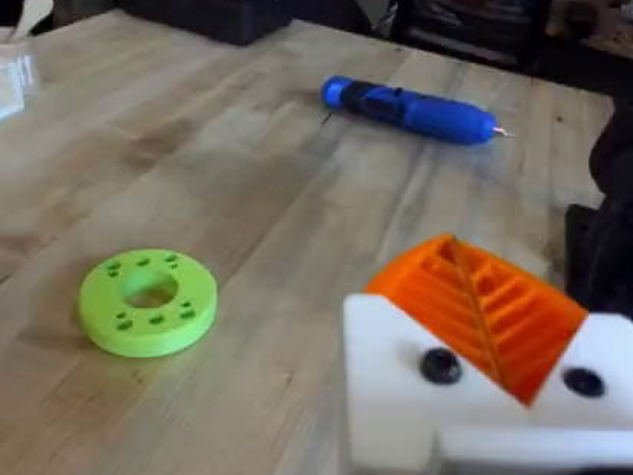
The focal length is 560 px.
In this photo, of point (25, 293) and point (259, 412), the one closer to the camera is point (259, 412).
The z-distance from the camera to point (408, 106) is 67.3 centimetres.
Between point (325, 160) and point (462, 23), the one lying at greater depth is point (462, 23).
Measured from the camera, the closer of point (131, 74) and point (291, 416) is point (291, 416).
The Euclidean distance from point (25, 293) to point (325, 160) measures 32.8 centimetres.
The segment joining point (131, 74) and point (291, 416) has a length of 54.2 centimetres.
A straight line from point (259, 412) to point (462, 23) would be 211.7 centimetres long.
